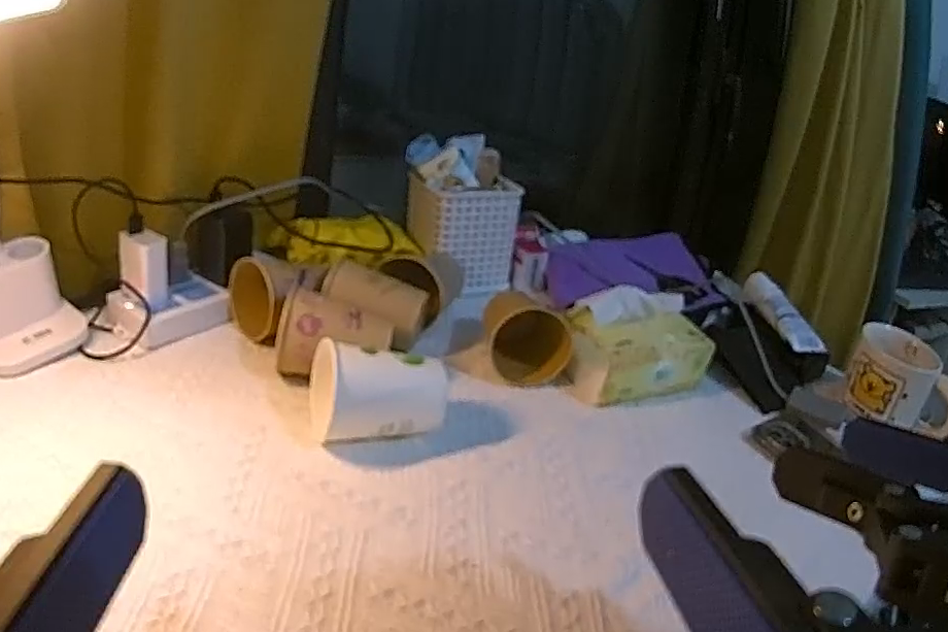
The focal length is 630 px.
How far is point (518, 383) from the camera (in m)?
0.519
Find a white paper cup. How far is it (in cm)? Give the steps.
Location: (367, 395)
Edges: (378, 351), (378, 437)
Span in pixels = 437 − 351 = 86 px
Actual span ≈ 5.8 cm
Distance = focal length × actual span ÷ span in pixels = 630 × 5.8 ÷ 86 = 42.5 cm
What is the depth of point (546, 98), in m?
1.033
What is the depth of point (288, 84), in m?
0.561
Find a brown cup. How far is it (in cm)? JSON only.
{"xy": [527, 338], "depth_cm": 55.2}
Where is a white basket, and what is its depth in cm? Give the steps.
Location: (464, 223)
Edges: (409, 230), (514, 236)
Span in pixels = √((514 − 409)² + (236 − 230)²) = 105 px
Actual span ≈ 11.2 cm
Distance = focal length × actual span ÷ span in pixels = 630 × 11.2 ÷ 105 = 67.2 cm
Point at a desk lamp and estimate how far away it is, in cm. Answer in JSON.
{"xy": [23, 325], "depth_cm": 47.9}
